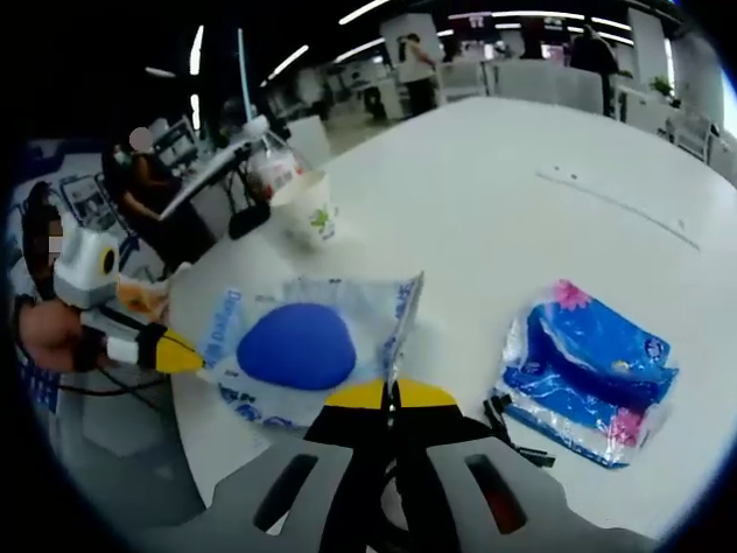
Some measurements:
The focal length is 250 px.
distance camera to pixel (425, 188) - 322 mm
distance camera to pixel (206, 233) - 1561 mm
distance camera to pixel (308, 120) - 1570 mm
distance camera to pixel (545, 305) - 125 mm
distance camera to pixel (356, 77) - 3258 mm
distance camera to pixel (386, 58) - 2823 mm
